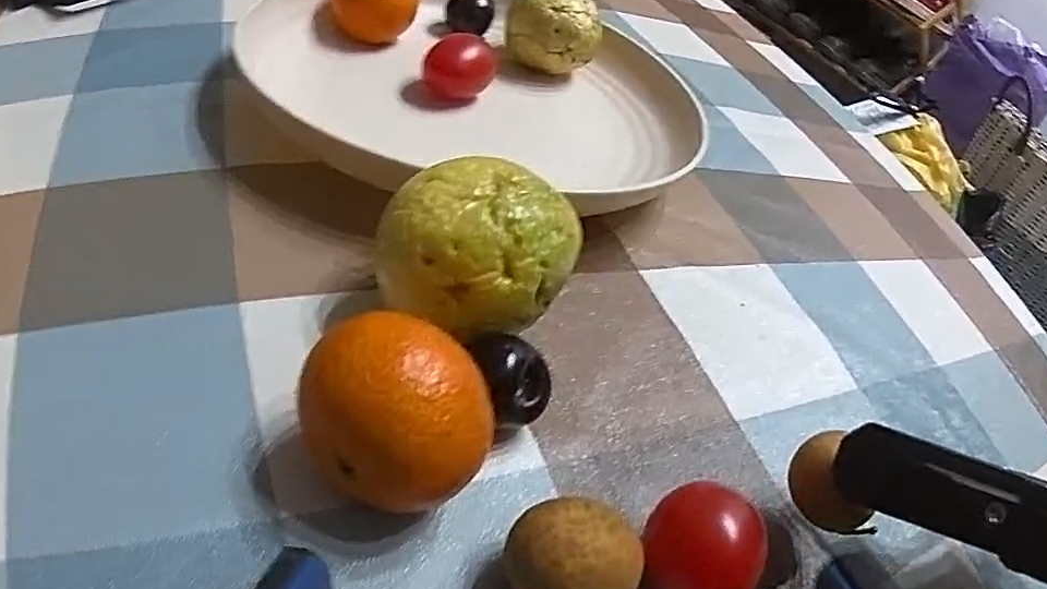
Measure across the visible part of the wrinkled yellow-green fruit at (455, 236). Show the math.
Real size ≈ 5.5 cm
Opposite edges: (386, 207), (564, 282)
Apparent size = √((564 − 386)² + (282 − 207)²) = 193 px
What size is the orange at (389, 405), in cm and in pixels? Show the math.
Real size ≈ 4.7 cm
Opposite edges: (340, 323), (446, 499)
Apparent size = √((446 − 340)² + (499 − 323)²) = 205 px
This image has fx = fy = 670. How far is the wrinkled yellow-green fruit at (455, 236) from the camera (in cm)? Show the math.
Distance = focal length × real size / apparent size = 670 × 5.5 / 193 = 19.1 cm
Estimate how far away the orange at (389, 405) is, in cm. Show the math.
Distance = focal length × real size / apparent size = 670 × 4.7 / 205 = 15.4 cm
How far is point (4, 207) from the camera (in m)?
0.179
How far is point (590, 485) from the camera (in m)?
0.196
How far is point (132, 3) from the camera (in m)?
0.293
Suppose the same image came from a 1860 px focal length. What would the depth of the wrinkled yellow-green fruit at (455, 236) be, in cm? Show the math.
Distance = focal length × real size / apparent size = 1860 × 5.5 / 193 = 53.0 cm
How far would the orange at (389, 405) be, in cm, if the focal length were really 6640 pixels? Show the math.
Distance = focal length × real size / apparent size = 6640 × 4.7 / 205 = 152.2 cm
